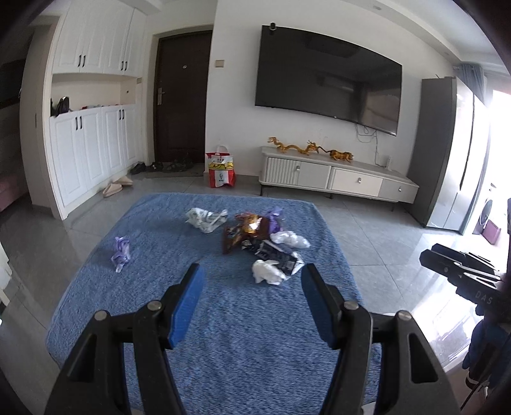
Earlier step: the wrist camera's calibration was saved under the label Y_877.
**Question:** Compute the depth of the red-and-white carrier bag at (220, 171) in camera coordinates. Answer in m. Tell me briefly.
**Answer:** About 1.770 m.

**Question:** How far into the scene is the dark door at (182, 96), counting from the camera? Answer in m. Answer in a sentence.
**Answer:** It's about 2.140 m away.

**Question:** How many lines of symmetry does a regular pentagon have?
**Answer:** A regular pentagon has five lines of symmetry.

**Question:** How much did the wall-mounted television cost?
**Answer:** The photo gives no way to tell what the television cost.

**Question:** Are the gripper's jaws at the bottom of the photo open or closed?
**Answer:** The jaws are open, with a wide gap between them.

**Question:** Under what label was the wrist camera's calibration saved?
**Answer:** Y_877

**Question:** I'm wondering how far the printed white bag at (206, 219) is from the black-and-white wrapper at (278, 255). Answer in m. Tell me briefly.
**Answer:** Looks like 0.194 m.

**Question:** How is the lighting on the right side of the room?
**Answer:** Very bright, with glare on the floor

